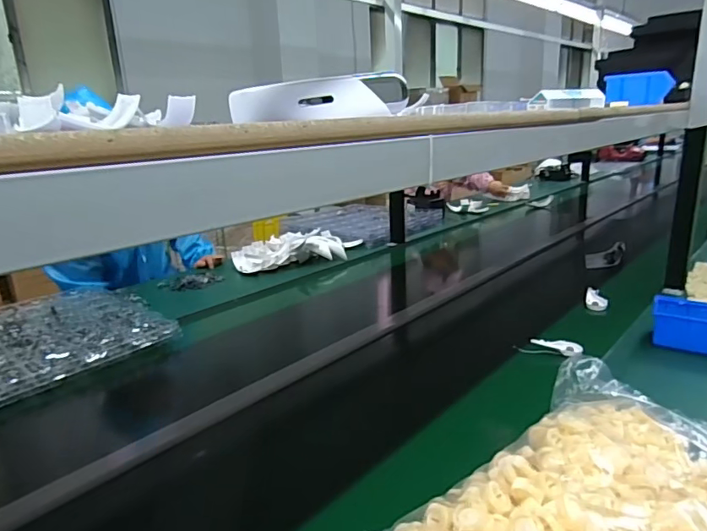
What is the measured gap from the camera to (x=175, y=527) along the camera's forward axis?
1350 mm

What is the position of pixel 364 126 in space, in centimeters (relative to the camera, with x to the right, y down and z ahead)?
(0.8, -9.9, 34.9)

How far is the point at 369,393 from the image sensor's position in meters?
1.662

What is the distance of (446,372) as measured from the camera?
1.671 m

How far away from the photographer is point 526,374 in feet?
3.007

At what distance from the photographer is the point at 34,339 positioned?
3.662ft

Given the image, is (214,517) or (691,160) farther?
(214,517)

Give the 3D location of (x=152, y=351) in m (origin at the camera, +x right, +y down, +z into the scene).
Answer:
(-0.437, 0.186, 1.072)

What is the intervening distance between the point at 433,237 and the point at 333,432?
3.214 feet

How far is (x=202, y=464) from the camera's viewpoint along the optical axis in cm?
141.4

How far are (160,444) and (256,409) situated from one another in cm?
74.0

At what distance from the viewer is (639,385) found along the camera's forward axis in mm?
836

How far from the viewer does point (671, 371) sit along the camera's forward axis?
88.3cm

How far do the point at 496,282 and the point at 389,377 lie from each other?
35.46 inches

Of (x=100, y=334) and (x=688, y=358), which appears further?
(x=100, y=334)

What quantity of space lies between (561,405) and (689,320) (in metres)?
0.391

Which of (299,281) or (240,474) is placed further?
(299,281)

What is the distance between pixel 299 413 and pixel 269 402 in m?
0.105

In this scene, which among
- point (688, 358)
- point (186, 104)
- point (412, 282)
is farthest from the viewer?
point (412, 282)

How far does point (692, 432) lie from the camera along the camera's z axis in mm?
658

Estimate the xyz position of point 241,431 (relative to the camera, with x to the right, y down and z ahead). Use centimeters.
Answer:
(-33.9, 50.1, 148.8)

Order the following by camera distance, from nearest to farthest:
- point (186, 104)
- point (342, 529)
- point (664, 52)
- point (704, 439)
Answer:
point (342, 529) < point (704, 439) < point (186, 104) < point (664, 52)

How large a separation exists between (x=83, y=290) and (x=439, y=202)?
1.492m
